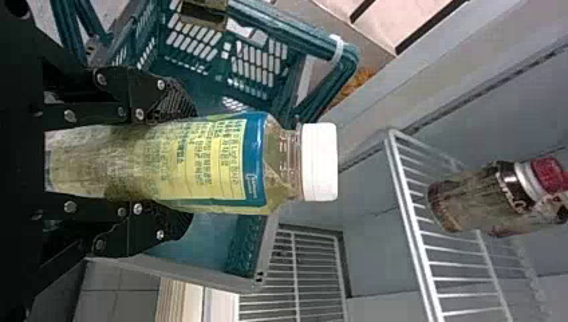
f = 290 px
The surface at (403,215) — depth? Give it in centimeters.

~33.9 centimeters

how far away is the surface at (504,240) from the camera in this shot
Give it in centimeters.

~53.5 centimeters

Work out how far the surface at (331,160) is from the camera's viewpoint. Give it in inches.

~5.6 inches

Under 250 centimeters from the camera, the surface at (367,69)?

Yes

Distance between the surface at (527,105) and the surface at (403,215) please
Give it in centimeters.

~22.5 centimeters

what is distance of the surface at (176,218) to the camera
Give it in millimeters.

~168 millimeters

